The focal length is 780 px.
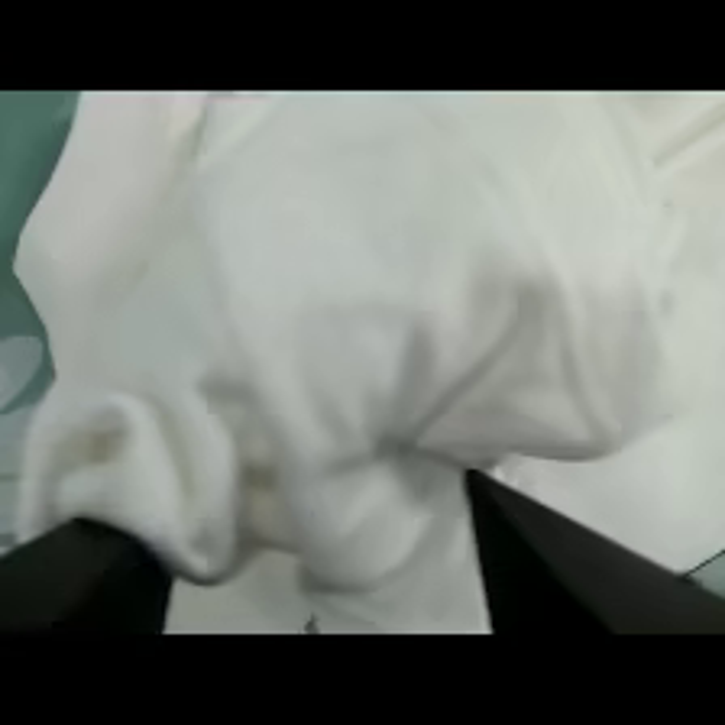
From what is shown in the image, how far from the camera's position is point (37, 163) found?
0.192 meters
